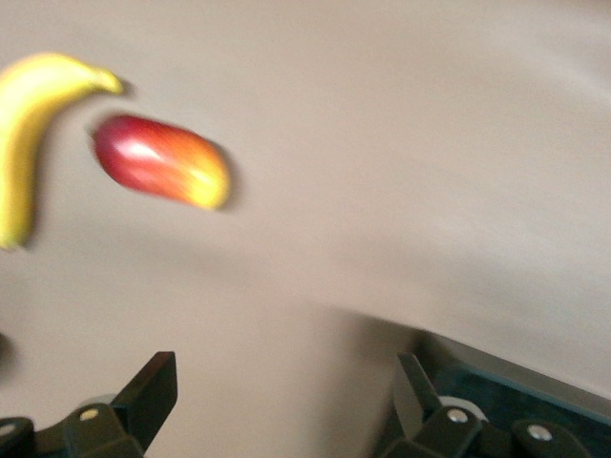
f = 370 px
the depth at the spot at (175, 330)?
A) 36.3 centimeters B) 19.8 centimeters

A)

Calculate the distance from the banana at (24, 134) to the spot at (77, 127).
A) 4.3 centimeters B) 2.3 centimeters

A)

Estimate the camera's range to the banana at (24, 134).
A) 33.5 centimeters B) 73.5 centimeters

A)

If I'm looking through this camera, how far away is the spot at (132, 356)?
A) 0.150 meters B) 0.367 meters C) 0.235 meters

B)

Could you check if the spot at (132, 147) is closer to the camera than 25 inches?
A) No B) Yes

B)

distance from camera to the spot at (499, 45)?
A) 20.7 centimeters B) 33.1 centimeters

B)

